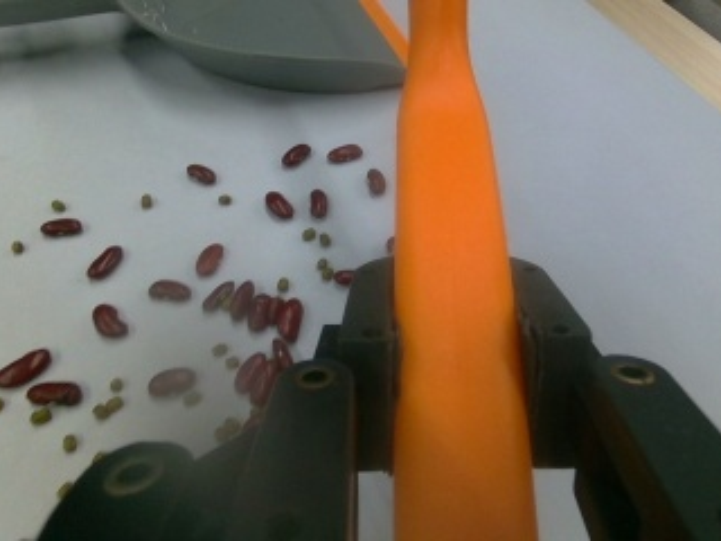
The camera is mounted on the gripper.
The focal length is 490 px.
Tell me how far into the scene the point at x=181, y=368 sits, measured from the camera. roughly 175 mm
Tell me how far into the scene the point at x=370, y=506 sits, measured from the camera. roughly 151 mm
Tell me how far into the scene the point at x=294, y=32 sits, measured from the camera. roughly 293 mm
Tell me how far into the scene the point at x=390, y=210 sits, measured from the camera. roughly 219 mm
